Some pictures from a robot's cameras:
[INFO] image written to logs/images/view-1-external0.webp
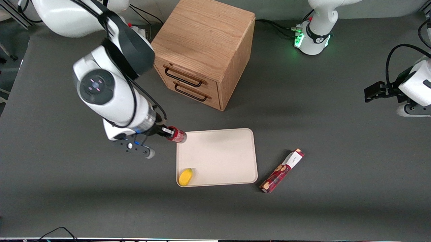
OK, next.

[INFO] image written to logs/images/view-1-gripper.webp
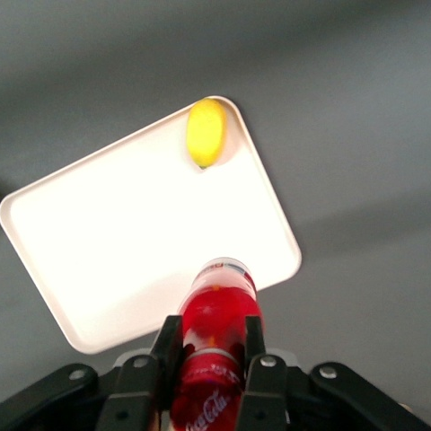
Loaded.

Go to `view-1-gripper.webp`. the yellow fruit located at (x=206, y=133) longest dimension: 8.3 cm
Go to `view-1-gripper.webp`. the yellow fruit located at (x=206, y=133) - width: 4.7 cm
